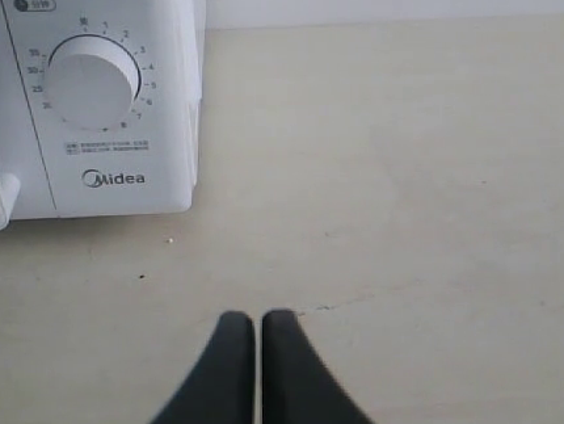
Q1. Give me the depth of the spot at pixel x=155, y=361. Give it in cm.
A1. 32.4 cm

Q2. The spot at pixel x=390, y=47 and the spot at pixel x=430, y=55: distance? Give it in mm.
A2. 40 mm

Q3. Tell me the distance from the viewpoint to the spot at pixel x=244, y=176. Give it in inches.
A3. 17.7 in

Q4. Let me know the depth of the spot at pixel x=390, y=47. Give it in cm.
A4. 61.9 cm

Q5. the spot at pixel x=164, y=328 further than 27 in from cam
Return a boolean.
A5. false

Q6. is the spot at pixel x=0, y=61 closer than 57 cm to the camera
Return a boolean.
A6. true

